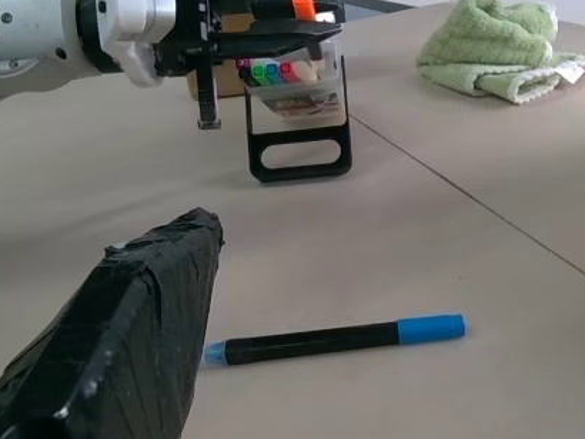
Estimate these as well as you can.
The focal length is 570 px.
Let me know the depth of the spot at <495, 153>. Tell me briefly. Approximately 43.2cm.
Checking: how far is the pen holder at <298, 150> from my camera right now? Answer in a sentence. Its depth is about 47.1cm.
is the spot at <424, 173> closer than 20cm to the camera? No.
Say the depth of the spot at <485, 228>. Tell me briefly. Close to 34.6cm.
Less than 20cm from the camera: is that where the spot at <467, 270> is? No.
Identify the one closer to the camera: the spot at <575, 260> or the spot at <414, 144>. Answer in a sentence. That would be the spot at <575, 260>.
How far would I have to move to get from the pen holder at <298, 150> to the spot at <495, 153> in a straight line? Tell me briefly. Just about 16.0cm.
